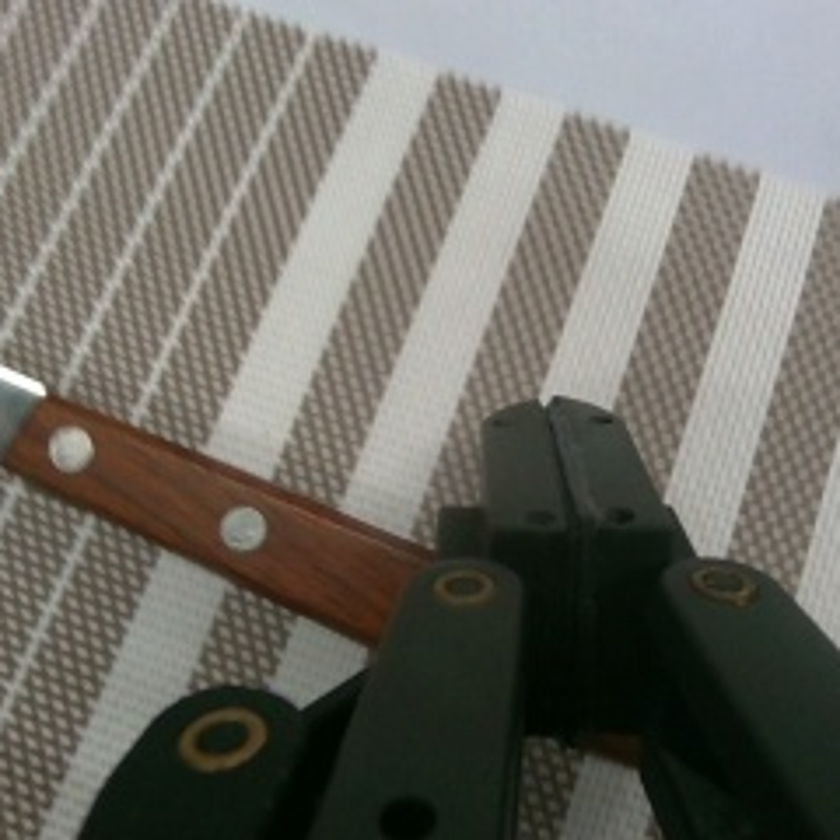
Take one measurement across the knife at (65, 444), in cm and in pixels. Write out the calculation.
Actual size ≈ 1.2 cm
Opposite edges: (46, 488), (81, 408)
Size in pixels = √((81 - 46)² + (488 - 408)²) = 87 px
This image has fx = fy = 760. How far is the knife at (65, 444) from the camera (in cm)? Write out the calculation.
Distance = focal length × actual size / size in pixels = 760 × 1.2 / 87 = 10.5 cm
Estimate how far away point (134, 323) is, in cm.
11.9
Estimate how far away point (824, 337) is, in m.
0.120
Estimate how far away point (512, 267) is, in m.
0.122
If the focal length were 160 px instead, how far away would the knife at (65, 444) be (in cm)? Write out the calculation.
Distance = focal length × actual size / size in pixels = 160 × 1.2 / 87 = 2.2 cm
